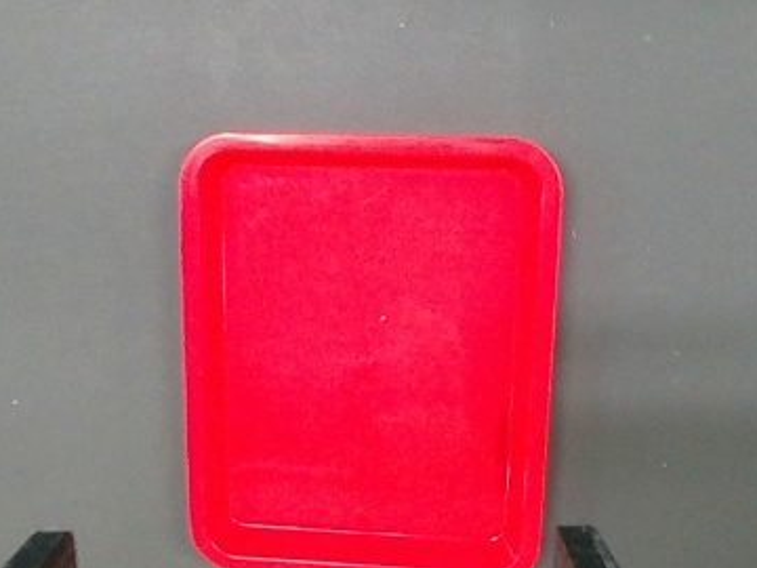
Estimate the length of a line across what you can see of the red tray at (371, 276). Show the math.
Physical size ≈ 26.7 cm
Edges: (185, 357), (551, 362)
Apparent size = √((551 − 185)² + (362 − 357)²) = 366 px
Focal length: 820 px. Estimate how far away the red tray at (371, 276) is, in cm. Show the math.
Distance = focal length × physical size / apparent size = 820 × 26.7 / 366 = 59.8 cm
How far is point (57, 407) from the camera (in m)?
0.643
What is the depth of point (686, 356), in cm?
59.1
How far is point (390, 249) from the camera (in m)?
0.593
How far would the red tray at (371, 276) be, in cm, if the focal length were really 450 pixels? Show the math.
Distance = focal length × physical size / apparent size = 450 × 26.7 / 366 = 32.8 cm
